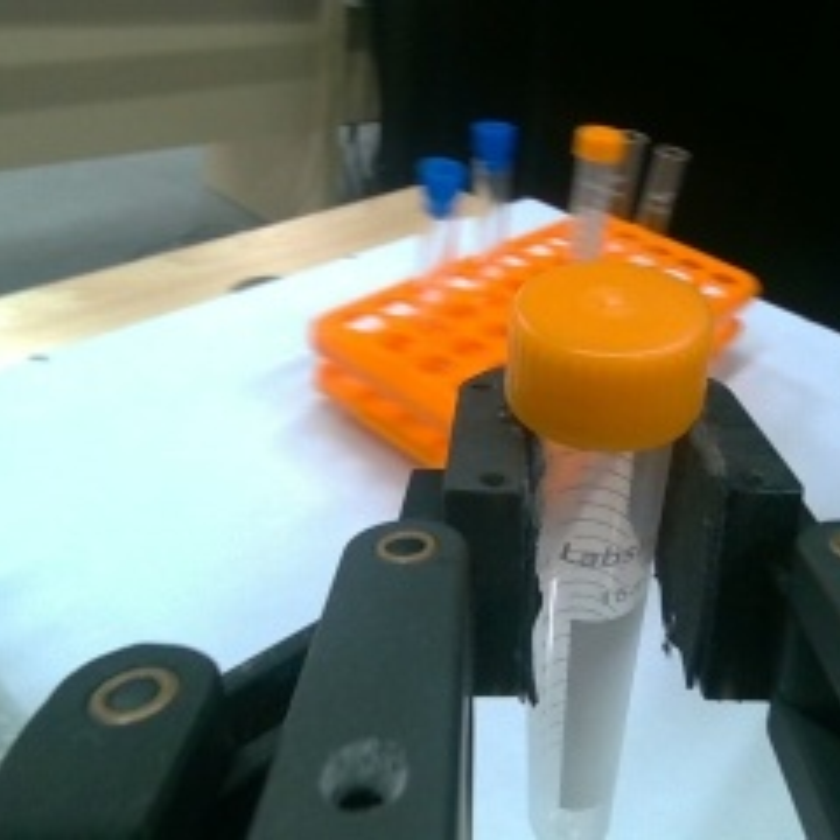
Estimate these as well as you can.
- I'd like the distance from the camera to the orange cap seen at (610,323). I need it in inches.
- 3.4 inches
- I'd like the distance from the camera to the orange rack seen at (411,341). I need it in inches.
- 13.4 inches
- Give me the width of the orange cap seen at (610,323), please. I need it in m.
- 0.023 metres
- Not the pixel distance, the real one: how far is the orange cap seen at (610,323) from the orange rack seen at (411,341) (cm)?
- 26.1 centimetres
